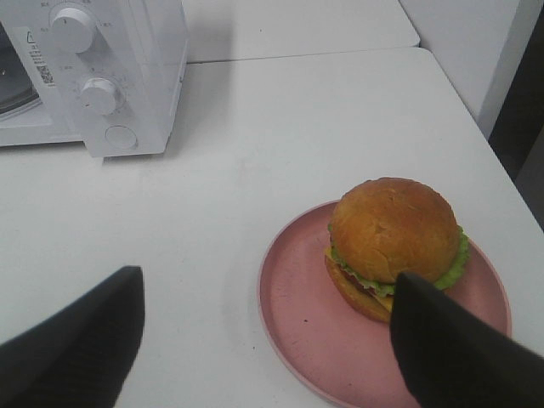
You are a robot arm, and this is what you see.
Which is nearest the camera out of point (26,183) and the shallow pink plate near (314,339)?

the shallow pink plate near (314,339)

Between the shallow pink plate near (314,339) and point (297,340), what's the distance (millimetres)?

approximately 14 millimetres

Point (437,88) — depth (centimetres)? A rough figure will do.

approximately 60 centimetres

